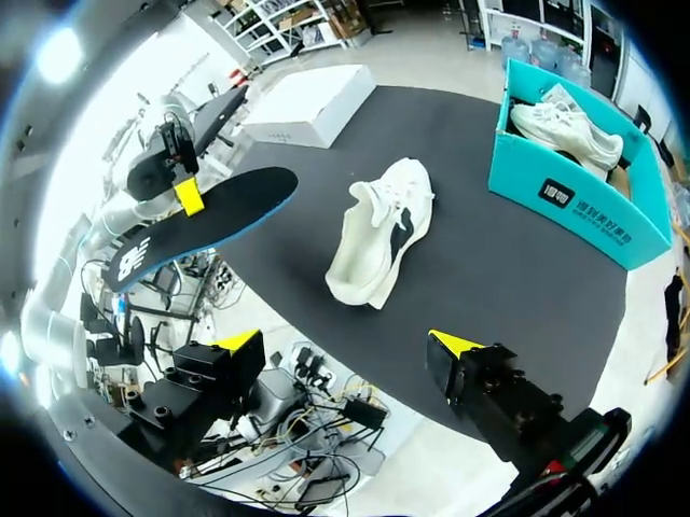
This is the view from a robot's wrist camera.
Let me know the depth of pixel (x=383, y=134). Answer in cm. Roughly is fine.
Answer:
50 cm.
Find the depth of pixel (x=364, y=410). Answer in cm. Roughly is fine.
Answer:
89 cm.
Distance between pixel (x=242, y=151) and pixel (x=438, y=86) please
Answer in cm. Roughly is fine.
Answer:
227 cm.
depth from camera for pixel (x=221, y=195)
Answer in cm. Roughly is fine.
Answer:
22 cm.
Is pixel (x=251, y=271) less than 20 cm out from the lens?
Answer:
No.
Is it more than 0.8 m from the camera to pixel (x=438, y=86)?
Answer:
Yes.
